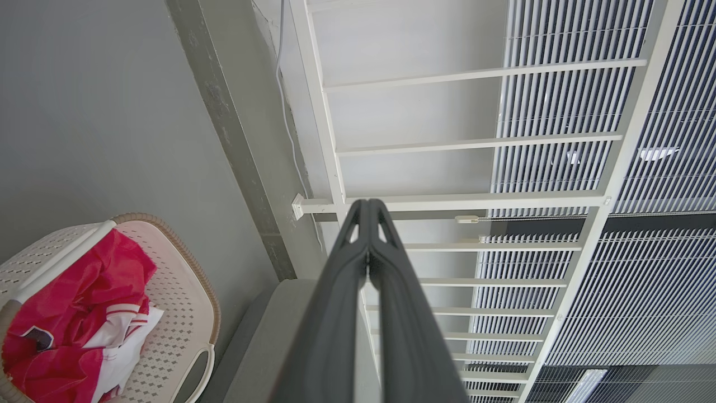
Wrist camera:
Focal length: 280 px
Operator: Which is farther out, the spot at (366, 144) or the spot at (84, 388)?
A. the spot at (366, 144) B. the spot at (84, 388)
Robot: A
Operator: Which is farther out, the spot at (231, 34) or the spot at (643, 332)?
A. the spot at (231, 34) B. the spot at (643, 332)
Robot: B
Operator: Which is farther out, the spot at (652, 245) or the spot at (136, 372)?
A. the spot at (136, 372) B. the spot at (652, 245)
Robot: B
Operator: distance from the spot at (652, 245) to the spot at (643, 332)?
A. 22 inches B. 5 inches C. 2 inches D. 10 inches
Robot: A
